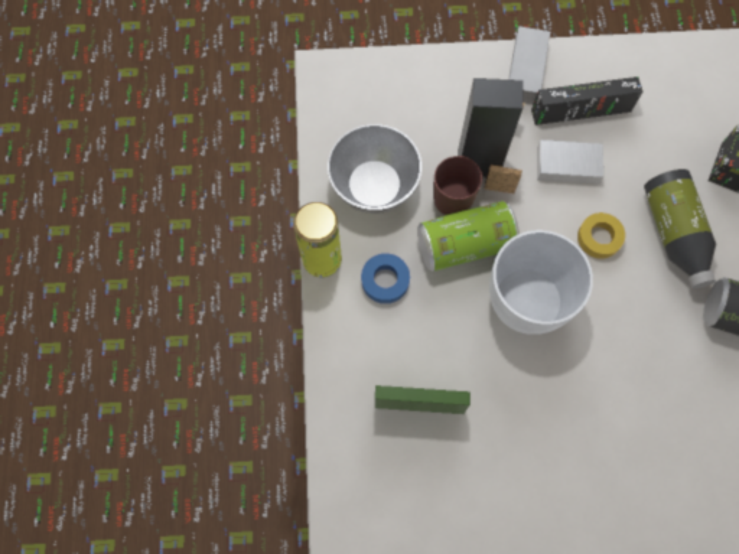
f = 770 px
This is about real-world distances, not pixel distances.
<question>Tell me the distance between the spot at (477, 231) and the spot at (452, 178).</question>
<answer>11.9 cm</answer>
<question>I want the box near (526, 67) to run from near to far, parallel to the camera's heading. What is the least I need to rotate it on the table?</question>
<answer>12 deg</answer>
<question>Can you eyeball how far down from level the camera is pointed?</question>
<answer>71 deg</answer>
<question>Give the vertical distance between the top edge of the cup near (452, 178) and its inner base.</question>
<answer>5.9 cm</answer>
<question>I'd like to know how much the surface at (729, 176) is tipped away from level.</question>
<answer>90 deg</answer>
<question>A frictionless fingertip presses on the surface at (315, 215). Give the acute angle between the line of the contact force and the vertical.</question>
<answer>0 deg</answer>
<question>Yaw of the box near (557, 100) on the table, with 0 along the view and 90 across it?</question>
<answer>82 deg</answer>
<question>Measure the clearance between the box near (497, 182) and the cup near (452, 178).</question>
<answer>1.5 cm</answer>
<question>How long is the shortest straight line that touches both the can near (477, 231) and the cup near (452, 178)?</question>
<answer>0.7 cm</answer>
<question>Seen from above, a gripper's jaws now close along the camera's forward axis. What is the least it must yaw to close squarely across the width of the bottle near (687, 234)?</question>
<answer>79 deg</answer>
